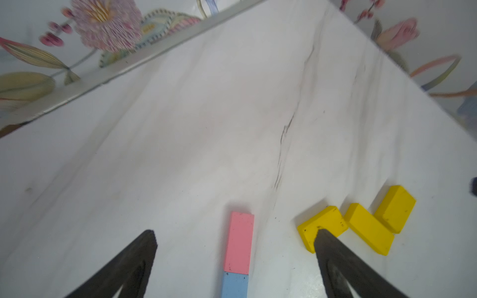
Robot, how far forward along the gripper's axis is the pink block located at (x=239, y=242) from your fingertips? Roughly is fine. 0.06 m.
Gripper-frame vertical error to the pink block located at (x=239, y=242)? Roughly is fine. Down by 0.10 m.
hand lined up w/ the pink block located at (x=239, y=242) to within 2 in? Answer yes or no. No.
